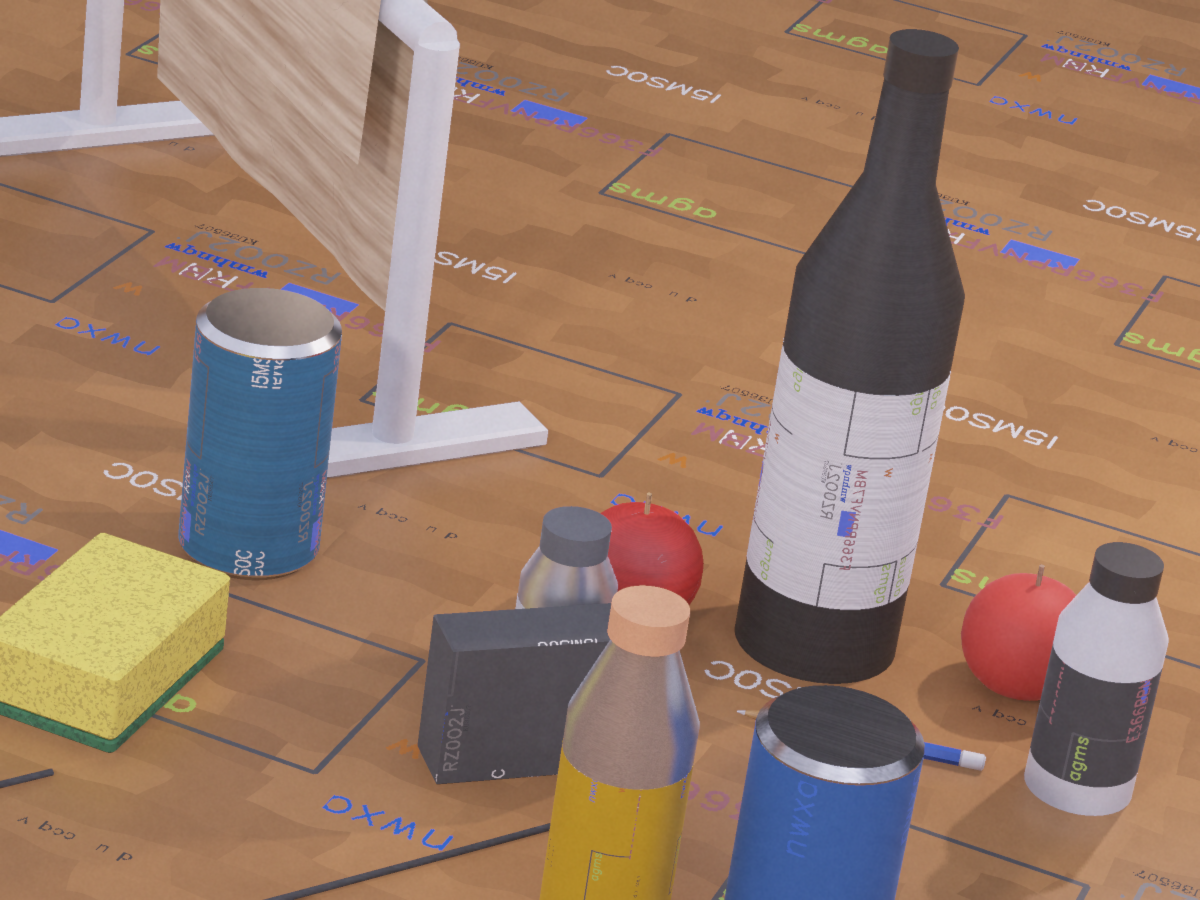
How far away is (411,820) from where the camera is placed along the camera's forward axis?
1.508 m

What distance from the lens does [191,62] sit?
6.497ft

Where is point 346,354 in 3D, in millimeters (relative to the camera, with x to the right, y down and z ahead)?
(-132, -50, 1873)

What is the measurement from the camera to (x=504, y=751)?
1536 mm

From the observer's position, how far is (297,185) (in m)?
1.882

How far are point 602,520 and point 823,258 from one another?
0.492 feet

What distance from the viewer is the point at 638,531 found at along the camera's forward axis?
5.381 feet

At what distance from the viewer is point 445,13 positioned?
2.307 m

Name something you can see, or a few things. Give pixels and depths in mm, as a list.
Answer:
- bottle [859, 398]: 1577 mm

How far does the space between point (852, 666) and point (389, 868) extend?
0.276m

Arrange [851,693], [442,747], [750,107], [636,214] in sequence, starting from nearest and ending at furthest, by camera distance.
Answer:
1. [851,693]
2. [442,747]
3. [636,214]
4. [750,107]

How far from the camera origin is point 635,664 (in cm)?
136.1

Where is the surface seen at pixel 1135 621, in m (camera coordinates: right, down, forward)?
(0.229, 0.073, 1.540)

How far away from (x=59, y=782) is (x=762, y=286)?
64.2 centimetres

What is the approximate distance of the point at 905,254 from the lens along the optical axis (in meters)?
1.557

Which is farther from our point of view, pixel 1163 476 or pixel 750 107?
pixel 750 107

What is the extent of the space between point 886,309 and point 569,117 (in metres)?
0.658

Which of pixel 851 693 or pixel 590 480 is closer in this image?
pixel 851 693
